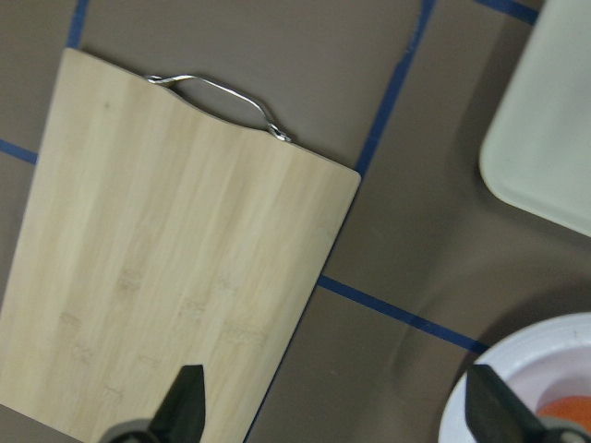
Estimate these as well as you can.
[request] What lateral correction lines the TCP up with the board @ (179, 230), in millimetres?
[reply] left: 112
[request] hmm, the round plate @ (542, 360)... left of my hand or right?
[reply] right
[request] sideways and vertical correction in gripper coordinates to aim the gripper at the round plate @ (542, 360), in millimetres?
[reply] right: 179, down: 69
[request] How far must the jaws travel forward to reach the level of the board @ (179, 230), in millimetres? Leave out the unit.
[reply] 204
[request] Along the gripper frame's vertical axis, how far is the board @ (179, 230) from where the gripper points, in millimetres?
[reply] up: 30
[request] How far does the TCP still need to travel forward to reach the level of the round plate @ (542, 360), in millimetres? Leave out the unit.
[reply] 167
